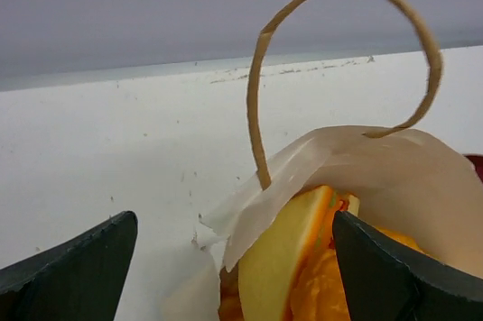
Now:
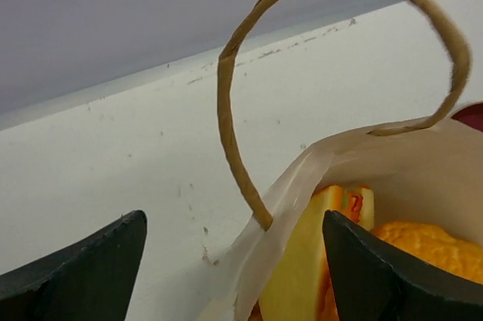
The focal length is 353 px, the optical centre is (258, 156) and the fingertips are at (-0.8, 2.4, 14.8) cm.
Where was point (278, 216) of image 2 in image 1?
[276, 182]
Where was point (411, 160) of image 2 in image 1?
[393, 175]
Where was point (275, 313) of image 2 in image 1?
[252, 287]
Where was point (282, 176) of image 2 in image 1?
[285, 150]
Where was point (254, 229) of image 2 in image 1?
[253, 184]
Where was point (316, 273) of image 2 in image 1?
[296, 256]
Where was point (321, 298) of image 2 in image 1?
[297, 276]
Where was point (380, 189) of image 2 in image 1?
[365, 203]
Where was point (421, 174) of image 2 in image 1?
[403, 190]
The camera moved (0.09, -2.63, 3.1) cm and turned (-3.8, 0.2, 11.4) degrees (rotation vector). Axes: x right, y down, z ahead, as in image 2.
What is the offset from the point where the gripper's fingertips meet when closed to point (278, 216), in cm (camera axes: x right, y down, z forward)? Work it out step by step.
In image 1: (276, 182)
Lens distortion: small
With the camera's turn undone = (276, 182) rotated by (3.8, -0.2, -11.4) degrees = (277, 155)
Disparity in y = 155 - 216 = -61 px
Pixels from centre = 155 - 156 = -1 px
Depth = (focal length * move down - pixels from centre * move ahead) / disparity = (353 * (-2.63) - (-1) * 3.1) / (-61) = (-928.39 - (-3.1)) / (-61) = -925.29 / (-61) = 15.2 cm
Right of the camera = (x - centre x) * depth / focal length = (278 - 258) * 15.2 / 353 = 0.9 cm
Down from the camera = (y - centre y) * depth / focal length = (216 - 156) * 15.2 / 353 = 2.6 cm
From the fingertips = (right, down, depth) - fingertips = (0.9, 2.6, 15.2) - (-0.8, 2.4, 14.8) = (1.7, 0.2, 0.4) cm
Between the fingers? yes
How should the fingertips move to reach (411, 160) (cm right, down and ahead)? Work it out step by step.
In image 1: (393, 175)
Lens distortion: small
With the camera's turn undone = (393, 175) rotated by (3.8, -0.2, -11.4) degrees = (391, 125)
Disparity in y = 125 - 160 = -35 px
Pixels from centre = 125 - 156 = -31 px
Depth = (focal length * move down - pixels from centre * move ahead) / disparity = (353 * (-2.63) - (-31) * 3.1) / (-35) = (-928.39 - (-96.1)) / (-35) = -832.29 / (-35) = 23.8 cm
Right of the camera = (x - centre x) * depth / focal length = (411 - 258) * 23.8 / 353 = 10.3 cm
Down from the camera = (y - centre y) * depth / focal length = (160 - 156) * 23.8 / 353 = 0.3 cm
From the fingertips = (right, down, depth) - fingertips = (10.3, 0.3, 23.8) - (-0.8, 2.4, 14.8) = (11.1, -2.1, 9.0) cm
Between the fingers? no
